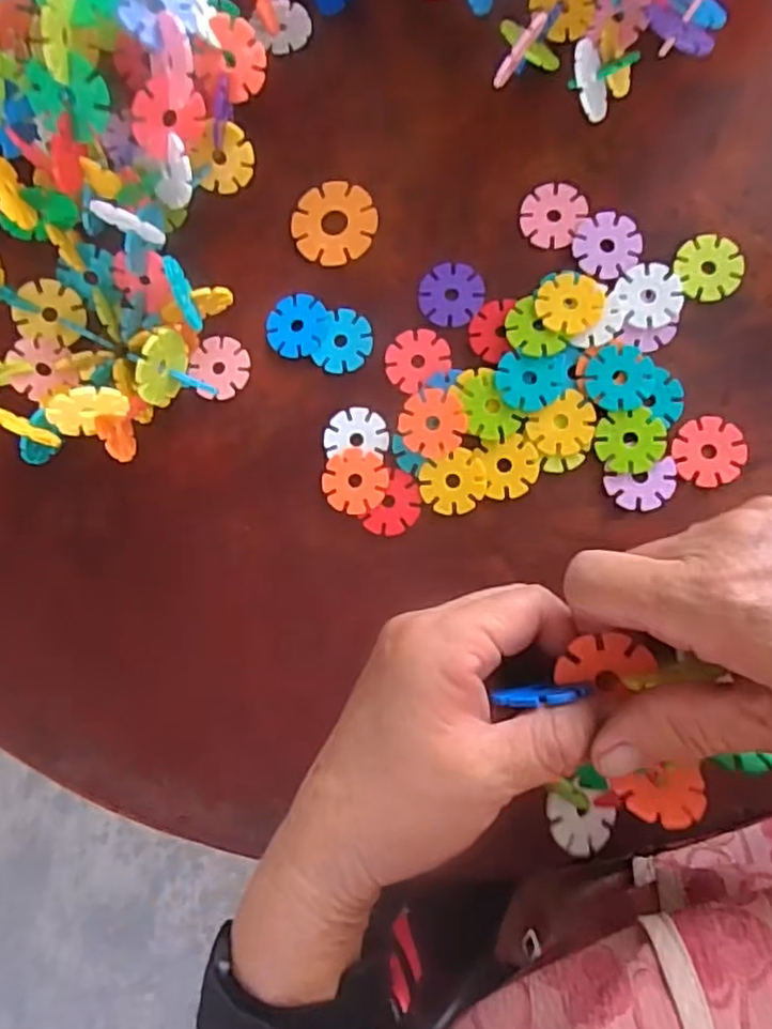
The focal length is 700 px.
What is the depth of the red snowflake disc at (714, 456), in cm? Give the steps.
Opposite edges: (670, 452), (748, 452)
True size ≈ 3.6 cm
Size in pixels = 748 - 670 = 78 px
Distance from the camera = focal length · true size / size in pixels = 700 · 3.6 / 78 = 32.3 cm
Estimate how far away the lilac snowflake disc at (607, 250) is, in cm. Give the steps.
Opposite edges: (571, 246), (643, 246)
True size ≈ 3.5 cm
Size in pixels = 643 - 571 = 72 px
Distance from the camera = focal length · true size / size in pixels = 700 · 3.5 / 72 = 34.0 cm
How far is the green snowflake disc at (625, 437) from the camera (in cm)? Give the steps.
Opposite edges: (593, 442), (667, 442)
True size ≈ 3.4 cm
Size in pixels = 667 - 593 = 74 px
Distance from the camera = focal length · true size / size in pixels = 700 · 3.4 / 74 = 32.2 cm
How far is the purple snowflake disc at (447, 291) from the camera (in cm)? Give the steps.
Opposite edges: (417, 295), (485, 295)
True size ≈ 3.3 cm
Size in pixels = 485 - 417 = 68 px
Distance from the camera = focal length · true size / size in pixels = 700 · 3.3 / 68 = 34.0 cm
